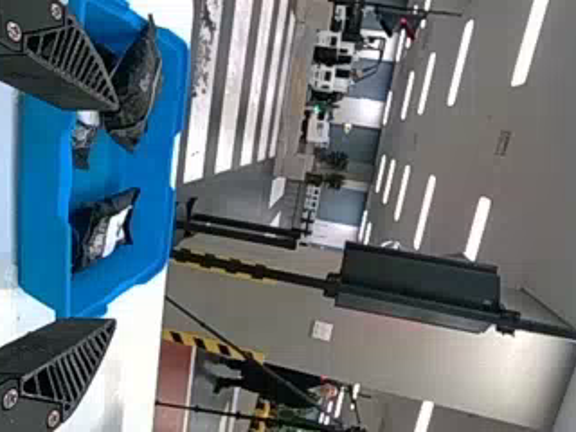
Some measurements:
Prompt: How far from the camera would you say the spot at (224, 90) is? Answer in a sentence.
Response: It's roughly 3.33 metres from the lens.

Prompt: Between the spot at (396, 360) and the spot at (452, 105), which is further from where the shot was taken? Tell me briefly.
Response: Looks like the spot at (452, 105).

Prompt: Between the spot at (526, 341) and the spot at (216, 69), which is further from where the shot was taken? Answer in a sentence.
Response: That would be the spot at (216, 69).

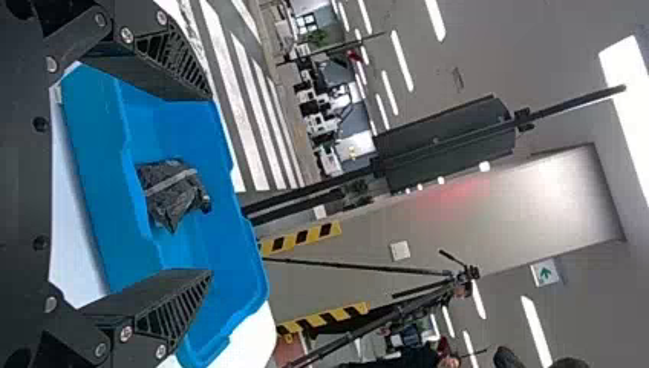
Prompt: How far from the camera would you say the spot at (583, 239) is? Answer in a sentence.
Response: It's roughly 2.36 metres from the lens.

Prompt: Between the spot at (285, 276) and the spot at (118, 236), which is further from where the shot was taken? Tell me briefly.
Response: Looks like the spot at (285, 276).

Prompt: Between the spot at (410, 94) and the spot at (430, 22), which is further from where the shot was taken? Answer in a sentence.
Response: That would be the spot at (410, 94).

